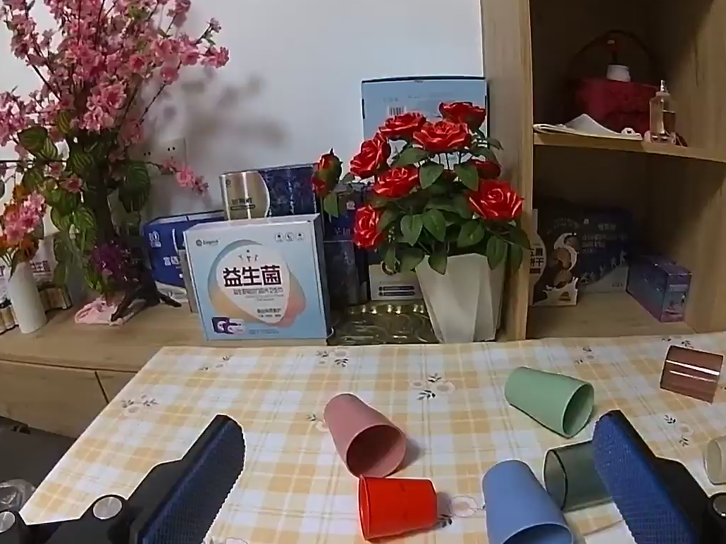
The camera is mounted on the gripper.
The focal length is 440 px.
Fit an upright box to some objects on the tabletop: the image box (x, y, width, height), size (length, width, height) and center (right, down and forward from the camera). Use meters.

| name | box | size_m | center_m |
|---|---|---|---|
| red cup | [358, 476, 80, 65] | [0.070, 0.038, 0.063] | [0.028, 0.223, 0.354] |

